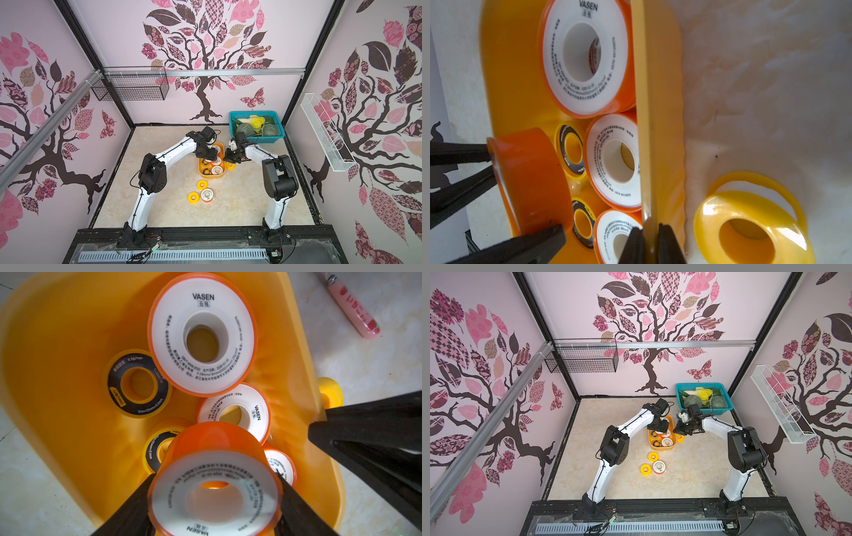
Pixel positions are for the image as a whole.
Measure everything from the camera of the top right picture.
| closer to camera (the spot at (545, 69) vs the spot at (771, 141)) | spot at (771, 141) |
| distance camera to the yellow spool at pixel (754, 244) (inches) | 4.6 |
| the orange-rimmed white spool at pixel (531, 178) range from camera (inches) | 4.3 |
